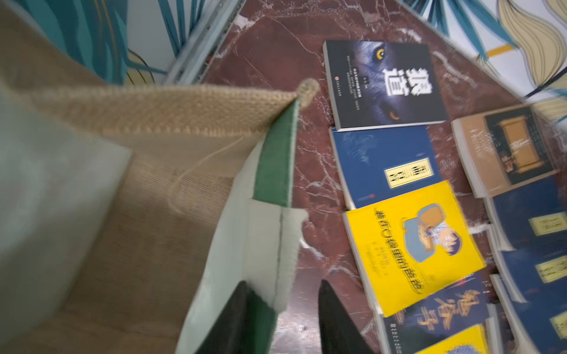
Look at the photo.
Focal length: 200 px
If this picture were rotated 90 degrees counterclockwise, which of the yellow book @ column 412, row 242 or the navy book @ column 387, row 164 would be further left? -> The navy book.
From the viewpoint of someone looking back toward the camera, is the navy book @ column 387, row 164 on their left or right? -> Left.
If this photo were rotated 180 degrees, which side would the navy book @ column 387, row 164 be on, right or left? -> Left.
